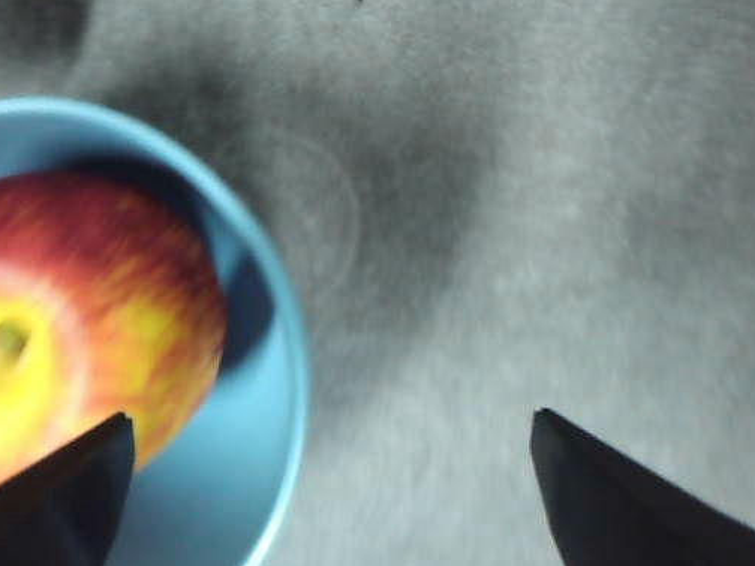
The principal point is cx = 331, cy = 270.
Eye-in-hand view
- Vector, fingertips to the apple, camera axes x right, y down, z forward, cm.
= (-5.8, -2.3, 0.7)
